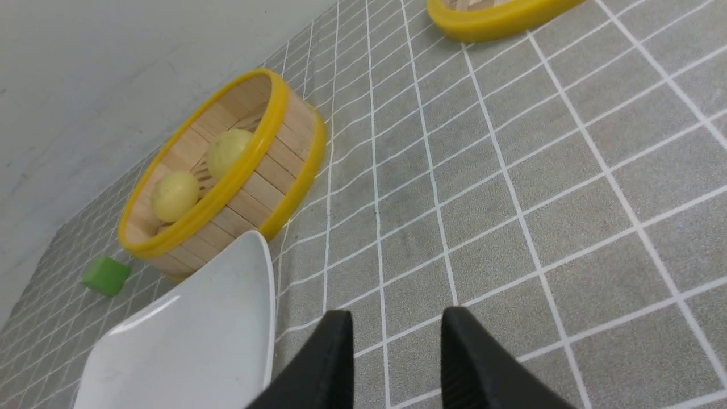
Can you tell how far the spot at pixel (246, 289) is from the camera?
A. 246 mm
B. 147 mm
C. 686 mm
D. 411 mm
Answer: D
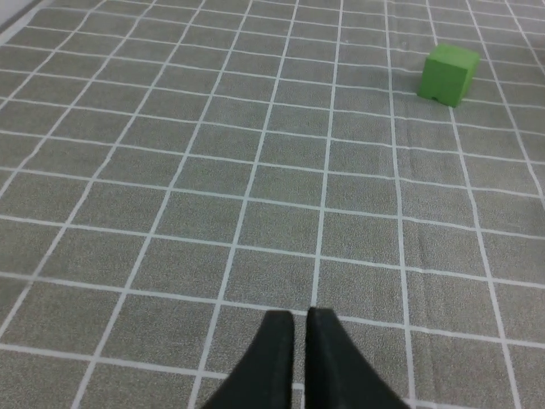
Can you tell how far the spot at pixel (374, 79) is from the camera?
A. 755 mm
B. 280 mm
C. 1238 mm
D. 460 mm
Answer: D
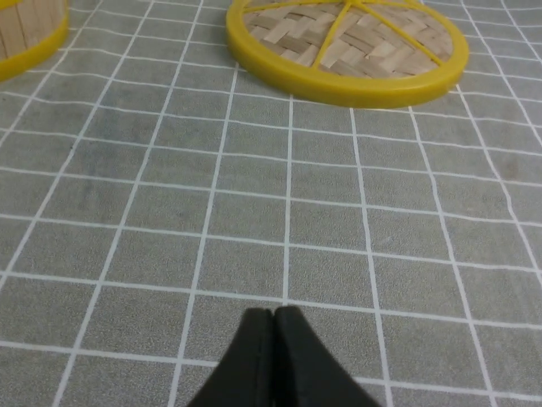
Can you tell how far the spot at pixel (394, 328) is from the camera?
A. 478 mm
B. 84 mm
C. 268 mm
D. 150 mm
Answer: C
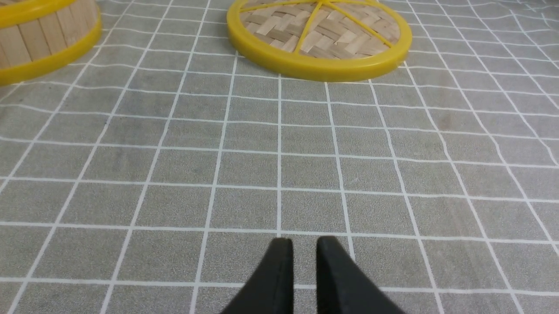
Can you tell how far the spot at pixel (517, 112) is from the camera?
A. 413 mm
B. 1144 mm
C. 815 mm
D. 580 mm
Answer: A
